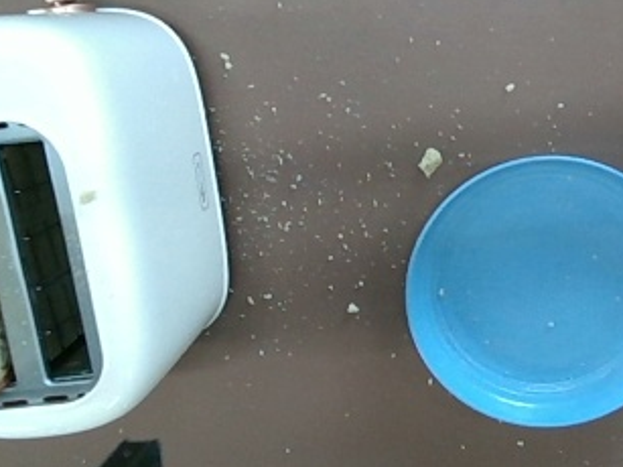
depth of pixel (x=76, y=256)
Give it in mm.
427 mm or so.

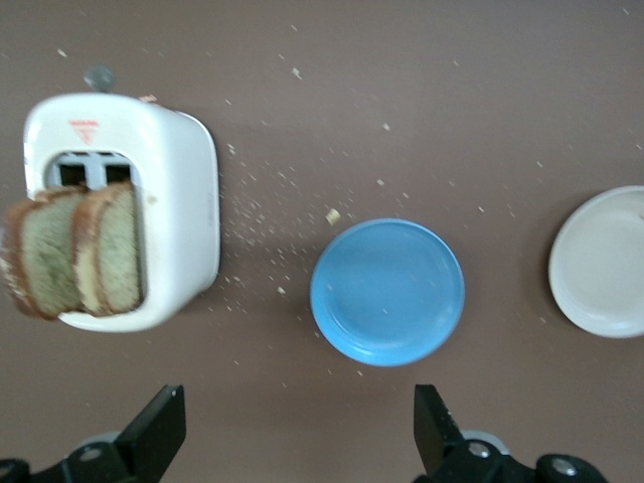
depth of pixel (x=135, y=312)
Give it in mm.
369 mm or so.

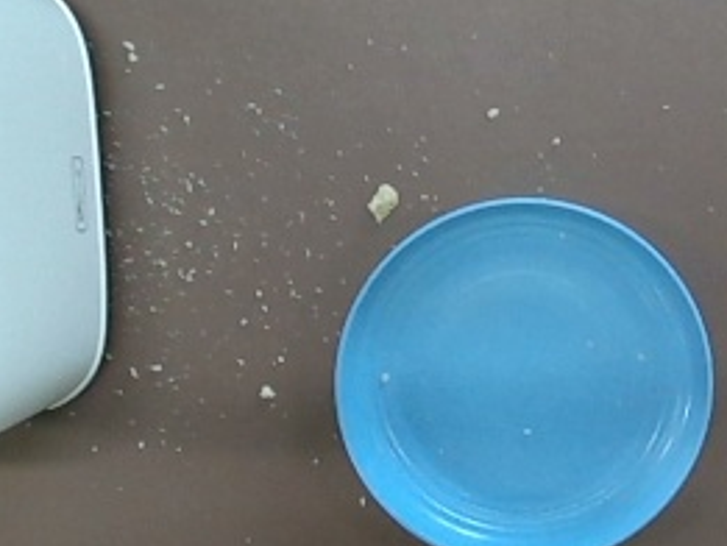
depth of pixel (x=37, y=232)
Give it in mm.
509 mm or so.

